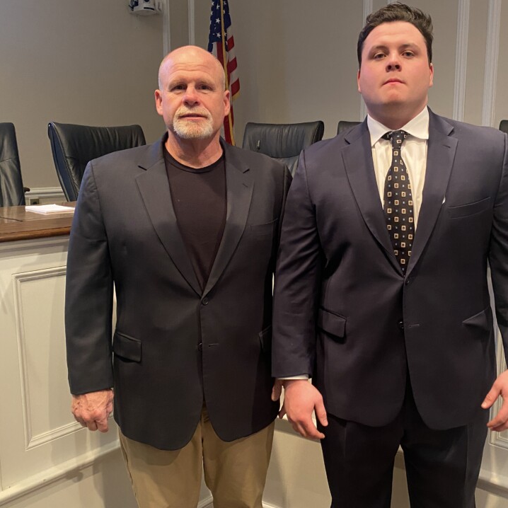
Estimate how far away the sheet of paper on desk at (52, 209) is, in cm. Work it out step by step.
Endpoints: (25, 210), (74, 207)
Actual size ≈ 18.4 cm
Size in the image = √((74 − 25)² + (210 − 207)²) = 49 px
Focal length ≈ 540 px
Distance from the camera = focal length × actual size / size in the image = 540 × 18.4 / 49 = 202.8 cm
